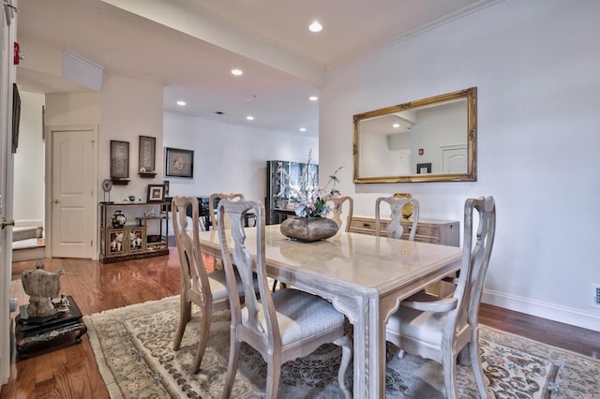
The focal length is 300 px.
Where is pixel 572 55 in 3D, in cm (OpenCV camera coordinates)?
(225, -119, 246)

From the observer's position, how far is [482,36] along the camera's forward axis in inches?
115

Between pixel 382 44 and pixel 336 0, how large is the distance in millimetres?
1060

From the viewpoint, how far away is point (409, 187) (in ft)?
11.5

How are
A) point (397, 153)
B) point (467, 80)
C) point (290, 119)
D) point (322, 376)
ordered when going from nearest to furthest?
1. point (322, 376)
2. point (467, 80)
3. point (397, 153)
4. point (290, 119)

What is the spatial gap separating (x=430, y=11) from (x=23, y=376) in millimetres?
4344

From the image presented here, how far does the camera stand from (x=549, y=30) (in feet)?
8.41

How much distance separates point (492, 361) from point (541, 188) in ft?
5.27

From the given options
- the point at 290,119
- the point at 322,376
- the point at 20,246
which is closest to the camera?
the point at 322,376

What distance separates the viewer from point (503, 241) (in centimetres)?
282

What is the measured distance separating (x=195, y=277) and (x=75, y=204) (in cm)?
383

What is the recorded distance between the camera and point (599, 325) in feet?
7.63

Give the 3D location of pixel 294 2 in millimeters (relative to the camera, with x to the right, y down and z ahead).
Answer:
(-50, -1908, 2881)

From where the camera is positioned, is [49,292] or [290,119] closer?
[49,292]

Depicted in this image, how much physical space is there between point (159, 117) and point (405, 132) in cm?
395

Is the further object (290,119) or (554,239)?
(290,119)

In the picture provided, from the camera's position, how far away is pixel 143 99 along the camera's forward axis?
4816mm

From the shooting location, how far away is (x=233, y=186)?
7895 millimetres

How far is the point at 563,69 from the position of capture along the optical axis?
8.19ft

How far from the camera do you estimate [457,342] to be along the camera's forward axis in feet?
4.37

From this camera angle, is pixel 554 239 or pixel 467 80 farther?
pixel 467 80

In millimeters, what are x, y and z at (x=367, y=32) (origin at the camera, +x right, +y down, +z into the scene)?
(772, -1927, 3432)

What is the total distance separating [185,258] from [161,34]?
2648mm
